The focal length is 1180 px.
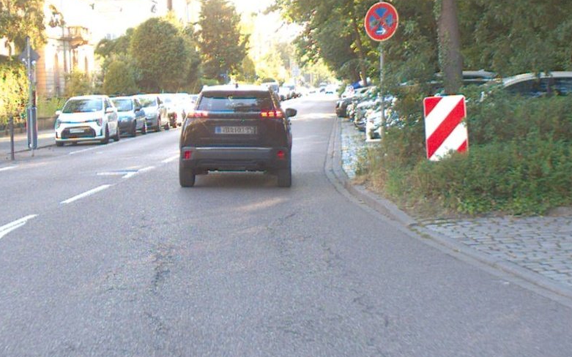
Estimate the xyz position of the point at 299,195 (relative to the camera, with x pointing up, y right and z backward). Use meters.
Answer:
(-0.23, 0.19, -17.48)

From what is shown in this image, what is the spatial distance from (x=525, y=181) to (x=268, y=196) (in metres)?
4.33

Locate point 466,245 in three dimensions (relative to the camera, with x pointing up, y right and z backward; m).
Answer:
(-0.63, 1.79, -11.82)

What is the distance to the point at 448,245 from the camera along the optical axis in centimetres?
1209

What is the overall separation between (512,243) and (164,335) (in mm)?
5305

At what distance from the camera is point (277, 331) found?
304 inches

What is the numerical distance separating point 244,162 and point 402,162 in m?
2.69

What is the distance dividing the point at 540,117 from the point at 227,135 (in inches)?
194

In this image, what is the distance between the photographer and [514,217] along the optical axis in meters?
13.5

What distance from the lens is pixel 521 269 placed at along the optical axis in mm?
10215

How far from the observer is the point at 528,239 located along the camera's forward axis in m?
11.9

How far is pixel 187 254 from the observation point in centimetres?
1120

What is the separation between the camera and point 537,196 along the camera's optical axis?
45.3 ft

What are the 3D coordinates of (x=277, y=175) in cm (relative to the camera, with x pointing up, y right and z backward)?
(6, -13, -1833)

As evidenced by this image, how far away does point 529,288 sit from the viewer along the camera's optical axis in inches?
369

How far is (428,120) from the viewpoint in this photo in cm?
1475
